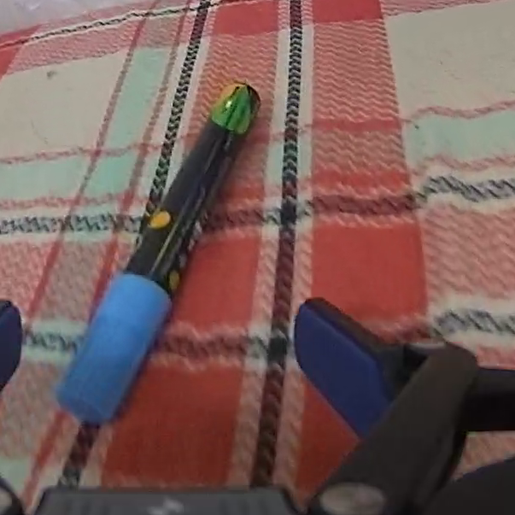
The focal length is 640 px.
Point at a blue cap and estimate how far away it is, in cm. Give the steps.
Position in the image: (119, 359)
Edge pixels: (76, 419), (150, 279)
Apparent size = √((150 - 76)² + (419 - 279)²) = 158 px
Real size ≈ 4.2 cm
Distance = focal length × real size / apparent size = 640 × 4.2 / 158 = 17.0 cm
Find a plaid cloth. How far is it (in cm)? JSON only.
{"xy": [448, 90], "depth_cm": 21.2}
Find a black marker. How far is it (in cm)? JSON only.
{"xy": [192, 192], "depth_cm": 19.5}
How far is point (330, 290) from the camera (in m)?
0.165
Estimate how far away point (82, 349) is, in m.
0.159
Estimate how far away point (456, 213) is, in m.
0.164
